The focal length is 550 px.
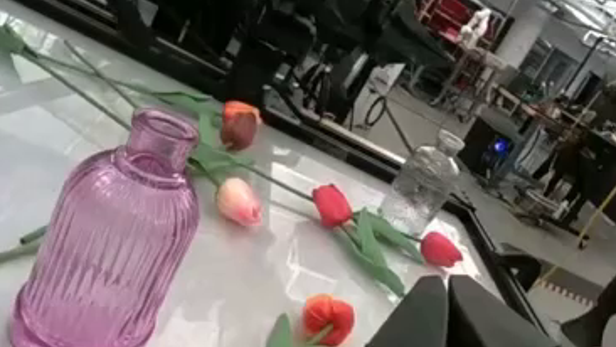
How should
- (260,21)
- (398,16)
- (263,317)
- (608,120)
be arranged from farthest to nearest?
1. (608,120)
2. (260,21)
3. (398,16)
4. (263,317)

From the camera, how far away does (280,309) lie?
1.284ft

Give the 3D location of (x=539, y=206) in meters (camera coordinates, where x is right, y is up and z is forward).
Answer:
(2.239, -0.311, 4.986)

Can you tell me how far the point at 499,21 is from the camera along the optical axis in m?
5.227

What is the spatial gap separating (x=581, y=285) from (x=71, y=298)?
4.103m

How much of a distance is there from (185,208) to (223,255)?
0.532ft

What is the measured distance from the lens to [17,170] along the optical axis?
400 millimetres

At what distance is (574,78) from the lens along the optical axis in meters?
5.006

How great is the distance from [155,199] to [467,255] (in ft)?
1.687

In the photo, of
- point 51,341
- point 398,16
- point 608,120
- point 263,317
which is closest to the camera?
point 51,341

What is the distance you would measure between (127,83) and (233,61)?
6.02 inches

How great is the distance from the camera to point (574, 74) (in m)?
5.000

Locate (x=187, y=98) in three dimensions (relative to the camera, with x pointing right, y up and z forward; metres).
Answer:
(-0.137, 0.086, 0.673)

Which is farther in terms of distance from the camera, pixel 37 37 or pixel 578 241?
pixel 578 241

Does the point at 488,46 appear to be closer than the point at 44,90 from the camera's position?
No

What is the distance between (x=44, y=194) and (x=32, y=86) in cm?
17.3

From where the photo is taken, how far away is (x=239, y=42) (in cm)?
73.0

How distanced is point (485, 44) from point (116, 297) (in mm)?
5541

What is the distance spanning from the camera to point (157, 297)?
0.277 metres

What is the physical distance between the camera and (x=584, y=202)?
4.905m

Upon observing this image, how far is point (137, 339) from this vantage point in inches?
11.07

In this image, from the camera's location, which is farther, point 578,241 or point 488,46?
point 488,46

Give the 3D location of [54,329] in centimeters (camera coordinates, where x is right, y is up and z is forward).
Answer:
(-11.3, -7.1, 26.3)
